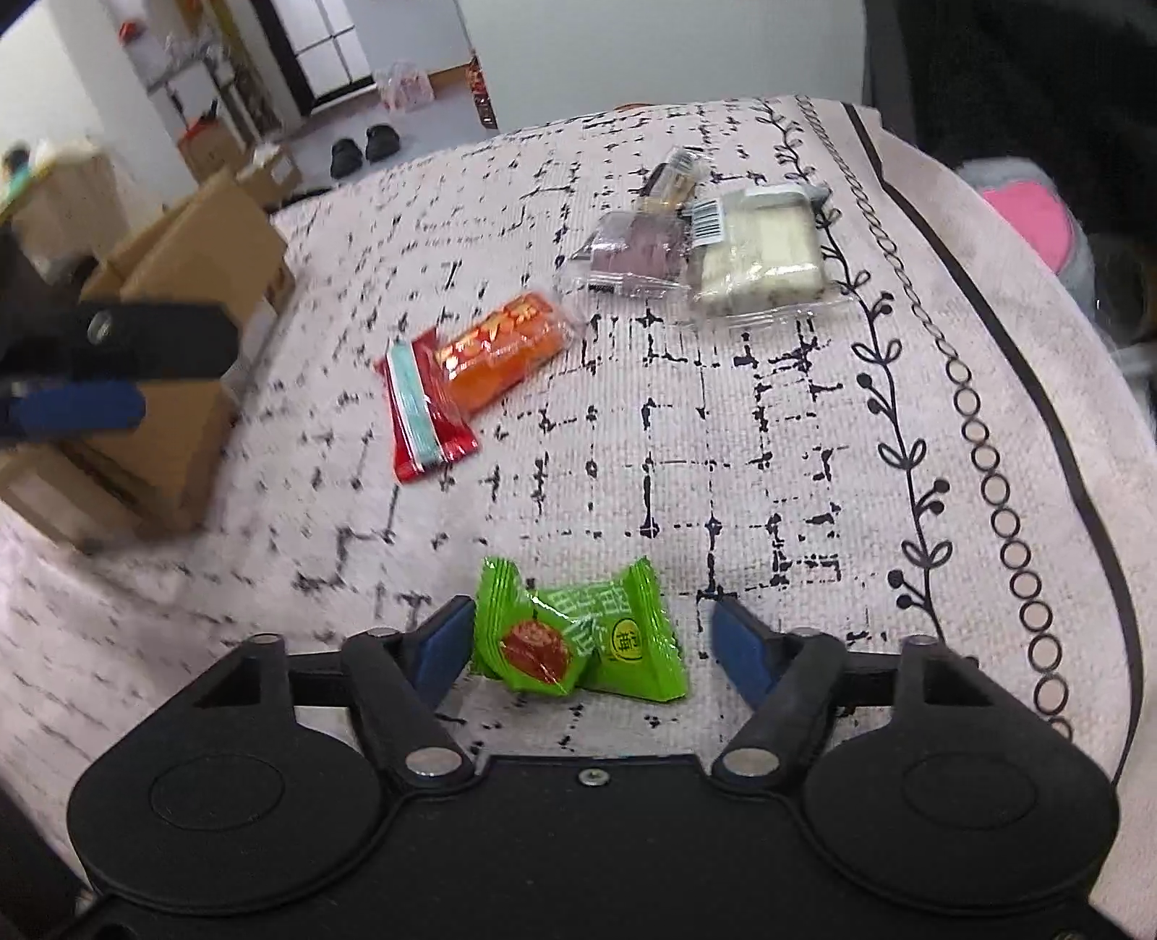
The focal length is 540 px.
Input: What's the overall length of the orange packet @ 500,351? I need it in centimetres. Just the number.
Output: 5.3
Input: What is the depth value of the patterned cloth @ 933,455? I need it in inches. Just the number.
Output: 5.8
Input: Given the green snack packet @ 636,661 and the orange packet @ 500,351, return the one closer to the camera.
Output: green snack packet
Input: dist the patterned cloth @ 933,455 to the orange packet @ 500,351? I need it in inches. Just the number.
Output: 6.1
